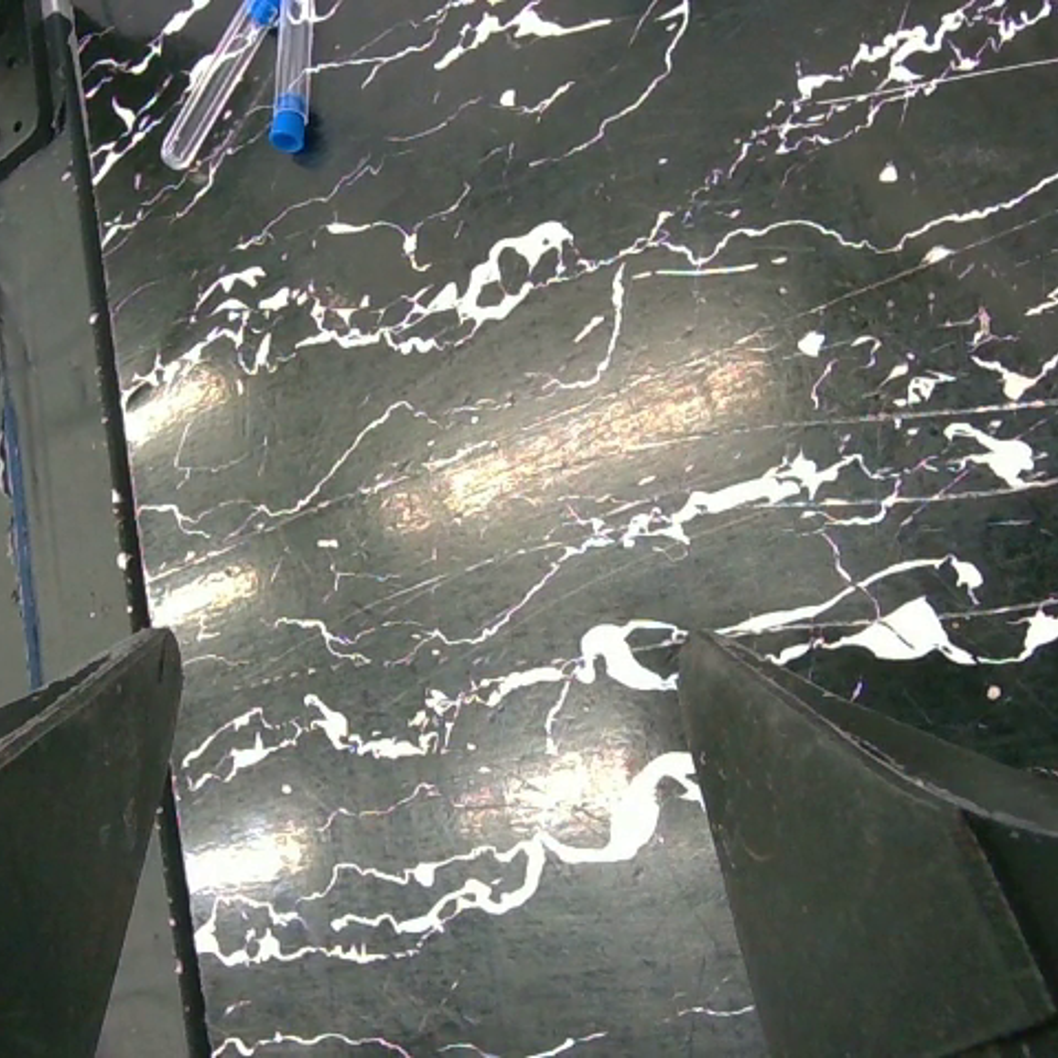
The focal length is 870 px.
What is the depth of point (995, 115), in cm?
21.8
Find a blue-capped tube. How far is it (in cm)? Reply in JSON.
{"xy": [219, 71], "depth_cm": 36.2}
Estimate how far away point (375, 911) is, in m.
0.28
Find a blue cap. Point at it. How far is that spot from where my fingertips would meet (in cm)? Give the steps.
Where the fingertips would meet: pixel (426, 651), depth: about 14.9 cm
Blue cap: pixel (287, 120), depth: about 32.5 cm
Forward = object depth - fingertip depth = 32.5 - 14.9 = 17.6 cm
Right of the fingertips: about -5.5 cm
Down from the fingertips: about -17.8 cm
Total distance = sqrt(forward^2 + right^2 + down^2) = sqrt(17.6^2 + (-5.5)^2 + (-17.8)^2) = 25.6 cm
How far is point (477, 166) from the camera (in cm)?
29.4
